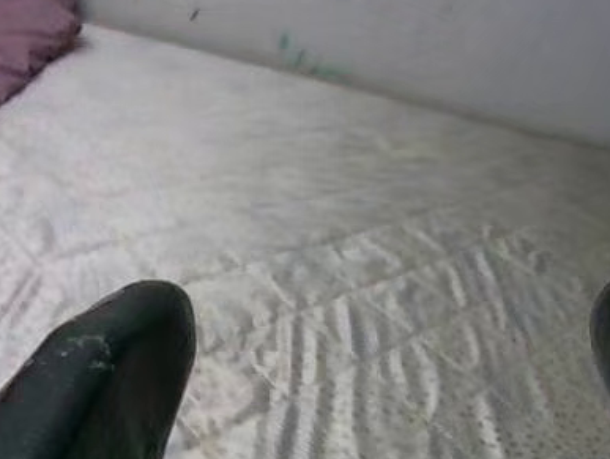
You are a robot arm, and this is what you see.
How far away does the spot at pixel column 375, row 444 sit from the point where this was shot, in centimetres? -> Roughly 57.3cm from the viewpoint.
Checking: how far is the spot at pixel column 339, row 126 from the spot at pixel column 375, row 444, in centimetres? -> Approximately 71.7cm.
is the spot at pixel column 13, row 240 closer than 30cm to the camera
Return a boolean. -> false
